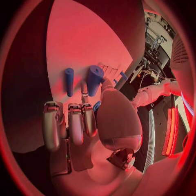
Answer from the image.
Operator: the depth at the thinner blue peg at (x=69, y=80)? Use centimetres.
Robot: The camera is 8.4 cm from the thinner blue peg at (x=69, y=80).
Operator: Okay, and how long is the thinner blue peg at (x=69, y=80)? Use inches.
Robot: Roughly 2.0 in at its longest.
